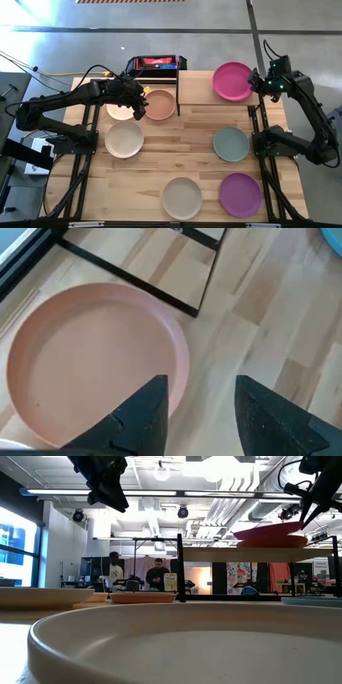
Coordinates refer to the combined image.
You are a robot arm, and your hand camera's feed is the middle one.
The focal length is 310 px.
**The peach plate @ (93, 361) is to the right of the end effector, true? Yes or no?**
No.

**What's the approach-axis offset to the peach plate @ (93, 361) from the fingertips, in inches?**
8.5

